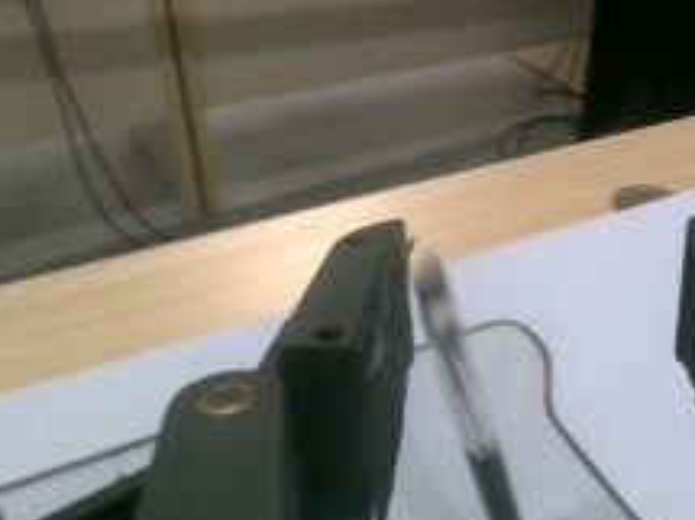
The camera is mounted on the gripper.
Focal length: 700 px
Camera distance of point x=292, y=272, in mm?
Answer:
Approximately 367 millimetres
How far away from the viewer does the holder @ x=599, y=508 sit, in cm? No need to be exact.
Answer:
Approximately 14 centimetres
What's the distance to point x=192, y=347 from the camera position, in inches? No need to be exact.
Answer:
Approximately 12 inches
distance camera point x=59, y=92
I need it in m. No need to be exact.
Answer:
Approximately 1.26 metres
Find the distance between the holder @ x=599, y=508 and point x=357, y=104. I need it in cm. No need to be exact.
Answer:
Approximately 189 centimetres
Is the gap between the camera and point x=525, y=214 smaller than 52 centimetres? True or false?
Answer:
True
